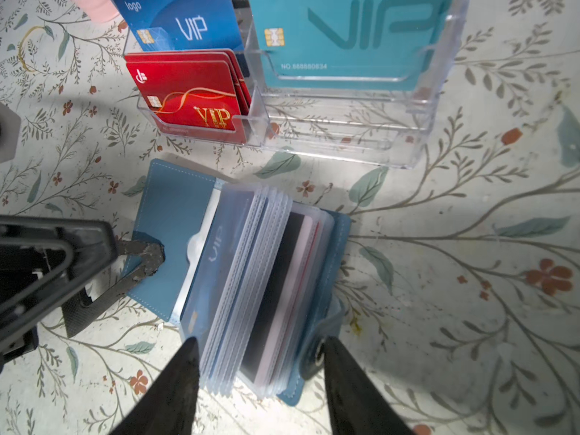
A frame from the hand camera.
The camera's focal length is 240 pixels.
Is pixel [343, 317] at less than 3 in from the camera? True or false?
false

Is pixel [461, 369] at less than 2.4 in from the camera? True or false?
false

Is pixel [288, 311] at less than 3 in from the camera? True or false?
false

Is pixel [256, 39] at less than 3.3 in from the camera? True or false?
false

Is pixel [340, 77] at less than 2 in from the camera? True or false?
false

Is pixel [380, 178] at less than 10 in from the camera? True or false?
true

